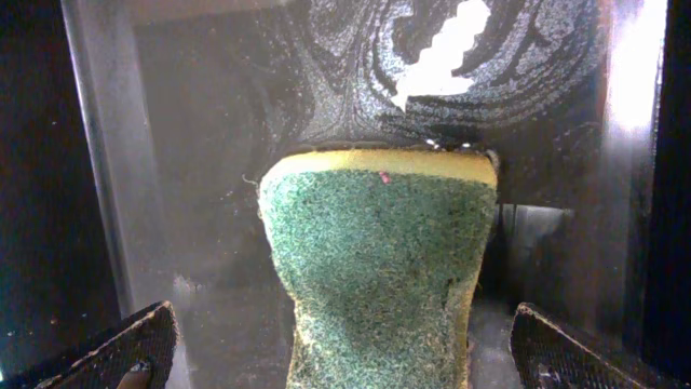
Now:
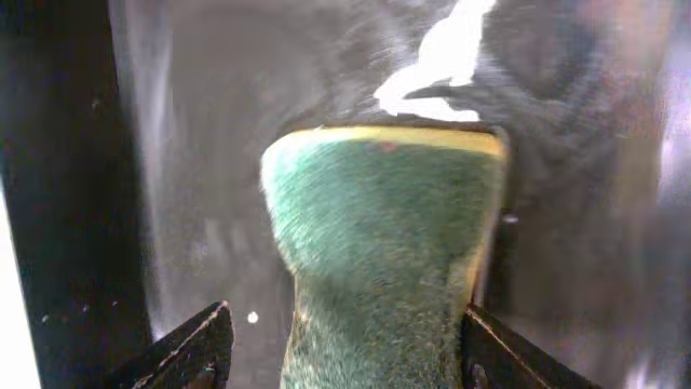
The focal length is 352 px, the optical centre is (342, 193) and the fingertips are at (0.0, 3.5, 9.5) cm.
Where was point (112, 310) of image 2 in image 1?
[82, 323]
